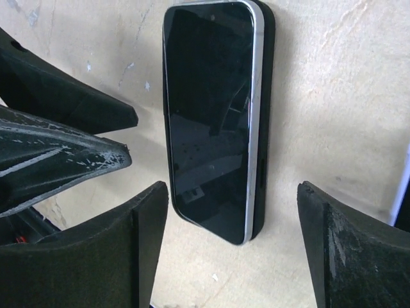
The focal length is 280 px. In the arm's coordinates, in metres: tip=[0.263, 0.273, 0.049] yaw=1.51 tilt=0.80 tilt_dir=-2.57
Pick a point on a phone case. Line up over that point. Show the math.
Phone case: pixel (266, 109)
Going straight down, the gripper lands at: (254, 174)
Error right in the image ≈ 0.003 m
Error up in the image ≈ 0.038 m
Image right, in the arm's axes = (cos(yaw), sin(yaw)) = (cos(1.51), sin(1.51)) = (0.061, 0.998)
Image up, in the arm's axes = (-sin(yaw), cos(yaw)) = (-0.998, 0.061)
Move = error right × image right + error up × image up = 0.003 × (0.061, 0.998) + 0.038 × (-0.998, 0.061) = (-0.038, 0.005) m
New position = tip + move = (0.263, 0.273) + (-0.038, 0.005) = (0.225, 0.278) m
Distance to move = √((-0.038)² + 0.005²) = 0.038 m
Lined up to begin with (within 0.02 m)? 0.038 ≥ 0.02, so no
